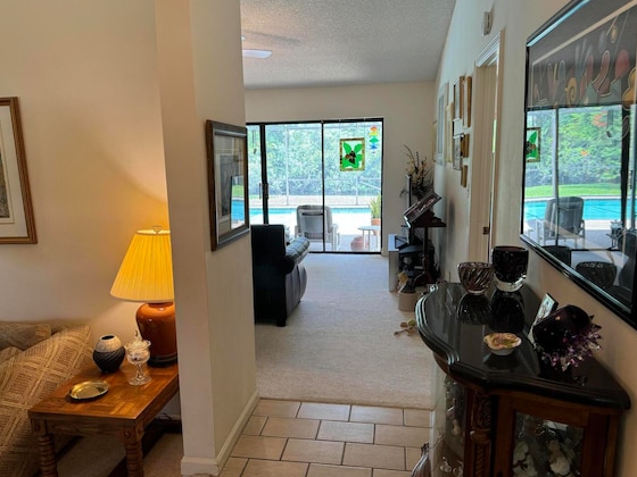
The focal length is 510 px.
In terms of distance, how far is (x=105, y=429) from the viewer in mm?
2184

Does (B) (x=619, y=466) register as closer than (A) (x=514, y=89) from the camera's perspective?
Yes

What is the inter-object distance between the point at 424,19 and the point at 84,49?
3566 millimetres

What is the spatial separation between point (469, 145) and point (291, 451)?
2.45 m

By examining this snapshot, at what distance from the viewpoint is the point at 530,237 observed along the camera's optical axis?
2.06 metres

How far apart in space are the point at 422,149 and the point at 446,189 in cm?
207

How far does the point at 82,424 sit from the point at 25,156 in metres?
1.53

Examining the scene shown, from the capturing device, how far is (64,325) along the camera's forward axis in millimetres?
2933

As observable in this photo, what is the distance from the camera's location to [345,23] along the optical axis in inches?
200

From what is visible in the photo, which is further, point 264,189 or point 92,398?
point 264,189

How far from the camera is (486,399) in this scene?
4.20ft

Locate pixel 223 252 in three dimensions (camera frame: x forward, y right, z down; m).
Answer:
(2.43, -0.46, 0.07)

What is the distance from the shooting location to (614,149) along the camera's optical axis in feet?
4.16

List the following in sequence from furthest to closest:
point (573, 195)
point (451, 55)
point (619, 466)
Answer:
1. point (451, 55)
2. point (573, 195)
3. point (619, 466)

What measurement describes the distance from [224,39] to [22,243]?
1666 millimetres

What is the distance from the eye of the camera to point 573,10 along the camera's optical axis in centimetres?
159

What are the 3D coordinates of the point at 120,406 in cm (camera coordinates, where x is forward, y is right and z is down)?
(223, -88, 75)

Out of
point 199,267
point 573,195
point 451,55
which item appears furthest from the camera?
point 451,55

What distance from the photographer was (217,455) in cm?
235

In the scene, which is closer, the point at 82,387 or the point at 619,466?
the point at 619,466

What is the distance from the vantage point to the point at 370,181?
24.9ft

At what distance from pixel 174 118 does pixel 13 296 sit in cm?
173

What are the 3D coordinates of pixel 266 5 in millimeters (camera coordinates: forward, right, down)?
(4497, -454, -2042)
